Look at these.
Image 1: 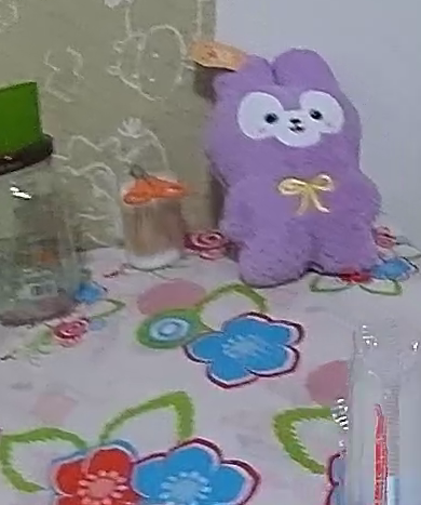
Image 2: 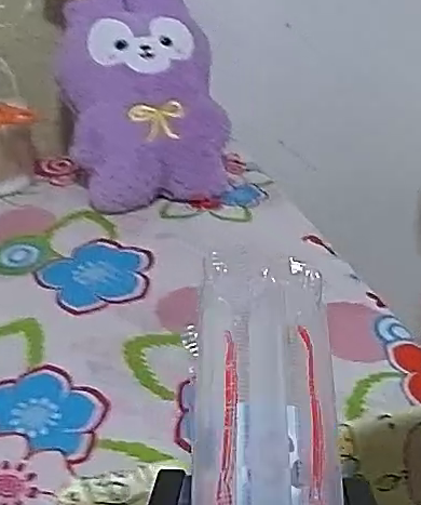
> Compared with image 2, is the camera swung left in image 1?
yes
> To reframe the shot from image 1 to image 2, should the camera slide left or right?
right
